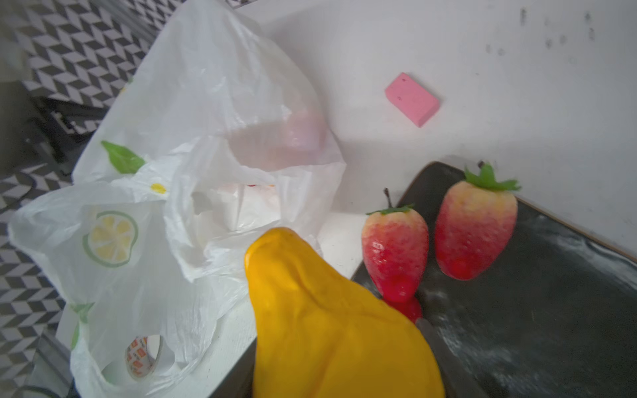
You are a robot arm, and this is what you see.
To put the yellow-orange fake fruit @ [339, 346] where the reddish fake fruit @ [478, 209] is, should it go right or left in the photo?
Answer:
right
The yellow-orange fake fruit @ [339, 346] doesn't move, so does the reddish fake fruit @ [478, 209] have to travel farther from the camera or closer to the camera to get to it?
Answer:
closer
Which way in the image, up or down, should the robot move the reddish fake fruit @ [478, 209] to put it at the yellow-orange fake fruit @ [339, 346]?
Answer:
down
